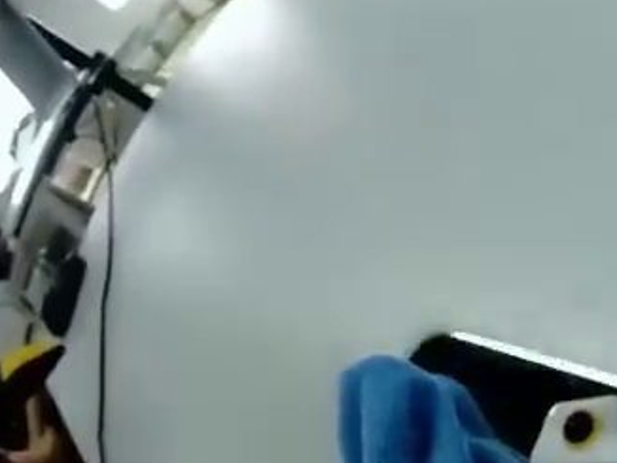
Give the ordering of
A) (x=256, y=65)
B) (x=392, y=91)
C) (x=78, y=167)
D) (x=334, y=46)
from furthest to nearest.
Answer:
(x=78, y=167) > (x=256, y=65) > (x=334, y=46) > (x=392, y=91)

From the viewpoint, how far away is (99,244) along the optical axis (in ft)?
1.399

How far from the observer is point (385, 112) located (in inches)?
8.48

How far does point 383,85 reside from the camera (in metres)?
0.228

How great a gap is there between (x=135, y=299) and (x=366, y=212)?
21.5 centimetres

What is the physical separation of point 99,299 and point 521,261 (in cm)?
37.5

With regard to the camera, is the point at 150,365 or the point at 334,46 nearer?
the point at 150,365

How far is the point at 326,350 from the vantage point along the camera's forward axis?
16.8 centimetres

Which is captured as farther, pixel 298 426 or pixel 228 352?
pixel 228 352

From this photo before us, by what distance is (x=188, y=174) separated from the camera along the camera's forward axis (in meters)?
0.332

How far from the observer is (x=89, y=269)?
16.47 inches

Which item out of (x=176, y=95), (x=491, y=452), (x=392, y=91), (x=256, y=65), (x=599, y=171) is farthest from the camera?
(x=176, y=95)

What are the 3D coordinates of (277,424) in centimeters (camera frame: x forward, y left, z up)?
(16.7, 1.7, -8.7)

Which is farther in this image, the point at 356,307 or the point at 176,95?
the point at 176,95

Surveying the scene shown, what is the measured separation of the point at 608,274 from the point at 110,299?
0.376 meters

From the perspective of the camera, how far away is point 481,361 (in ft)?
0.396

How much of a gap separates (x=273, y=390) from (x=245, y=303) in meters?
0.054

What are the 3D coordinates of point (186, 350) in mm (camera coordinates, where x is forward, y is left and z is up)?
(232, 78, -70)

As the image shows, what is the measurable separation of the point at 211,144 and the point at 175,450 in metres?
0.237

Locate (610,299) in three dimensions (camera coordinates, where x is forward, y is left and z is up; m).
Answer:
(0.106, -0.101, -0.018)

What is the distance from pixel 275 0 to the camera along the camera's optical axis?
0.438m

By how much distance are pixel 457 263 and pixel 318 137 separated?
0.415ft

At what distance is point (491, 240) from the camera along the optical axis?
0.144 m
